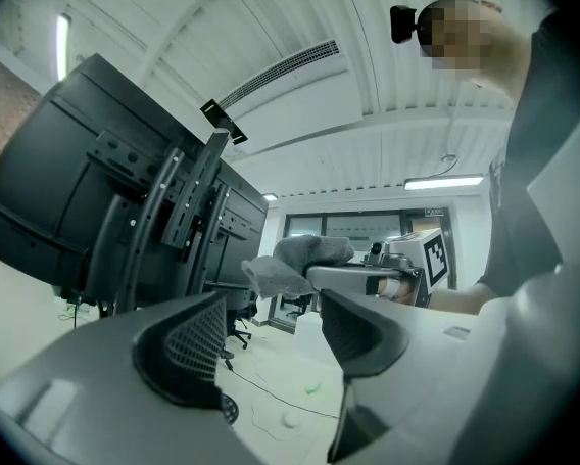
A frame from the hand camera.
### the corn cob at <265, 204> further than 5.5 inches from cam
Not in the image

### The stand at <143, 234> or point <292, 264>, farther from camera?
The stand at <143, 234>

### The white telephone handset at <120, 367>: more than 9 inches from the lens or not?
Not found

